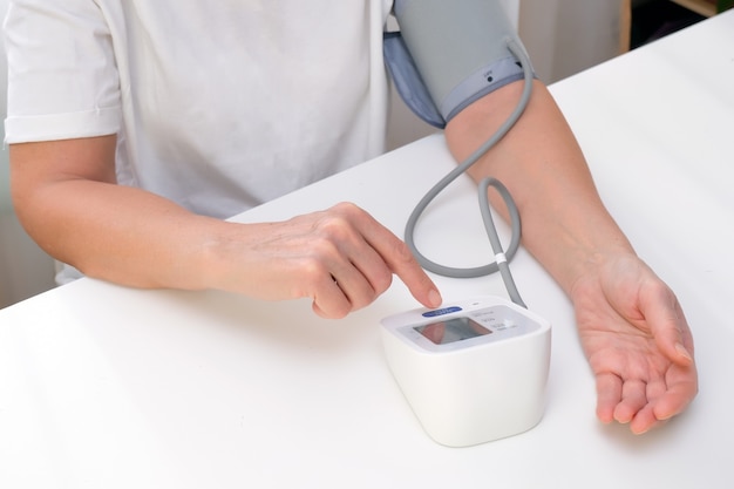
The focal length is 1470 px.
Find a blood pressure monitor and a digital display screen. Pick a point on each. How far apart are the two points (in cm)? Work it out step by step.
Blood pressure monitor: pixel (470, 368), depth ≈ 95.5 cm
Digital display screen: pixel (453, 331), depth ≈ 99.5 cm
Gap across the image ≈ 2.4 cm
Depth gap = 99.5 - 95.5 = 4.0 cm
Distance = √(gap across the image² + depth gap²) = √(2.4² + 4.0²) = 4.7 cm
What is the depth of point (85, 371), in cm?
104.9
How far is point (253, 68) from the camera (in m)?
1.29
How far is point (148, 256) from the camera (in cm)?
109.8
